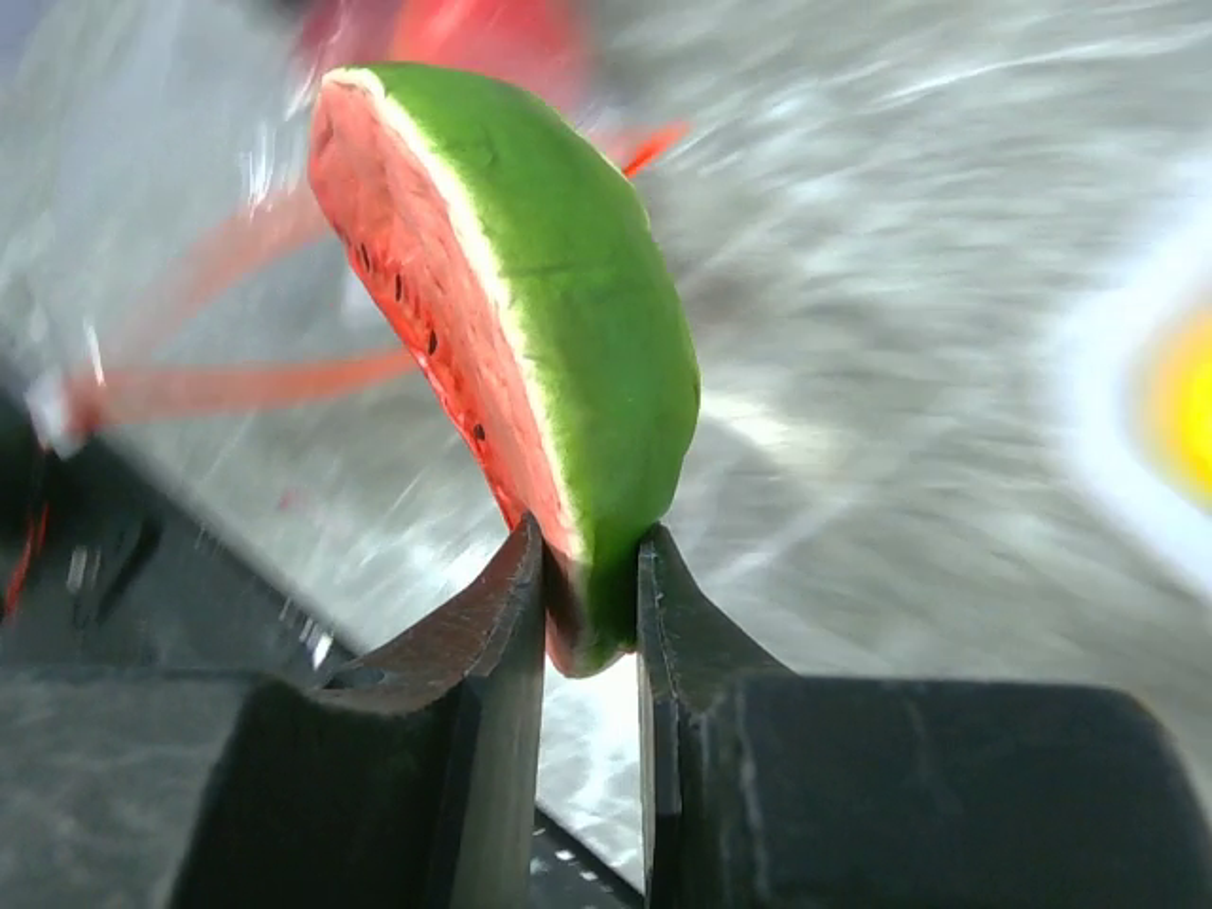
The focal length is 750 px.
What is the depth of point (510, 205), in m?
0.118
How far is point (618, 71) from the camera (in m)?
0.341
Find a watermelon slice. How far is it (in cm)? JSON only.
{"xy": [499, 241], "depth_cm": 11.6}
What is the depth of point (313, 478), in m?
0.344
